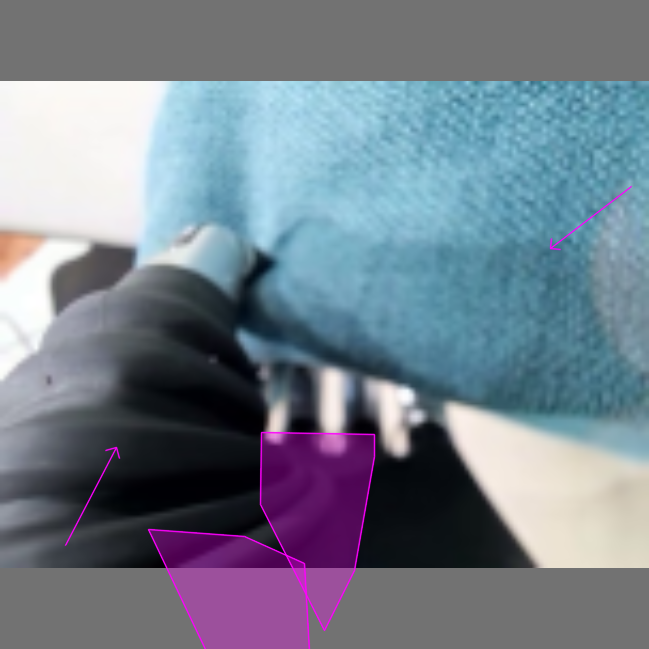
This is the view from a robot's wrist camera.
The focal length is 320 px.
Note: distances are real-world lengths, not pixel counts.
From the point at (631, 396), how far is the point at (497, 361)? Estimated: 2.8cm.
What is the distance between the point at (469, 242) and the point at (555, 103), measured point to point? Approximately 3.7cm.
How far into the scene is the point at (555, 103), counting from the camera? Approximately 7.5cm.
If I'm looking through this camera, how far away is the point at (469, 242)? About 8.2cm.
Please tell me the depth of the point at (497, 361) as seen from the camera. It's 7.7cm away.
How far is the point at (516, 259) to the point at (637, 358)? They're about 3.3cm apart.
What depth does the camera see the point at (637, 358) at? Close to 7.0cm.
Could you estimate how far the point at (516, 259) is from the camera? 7.9cm.
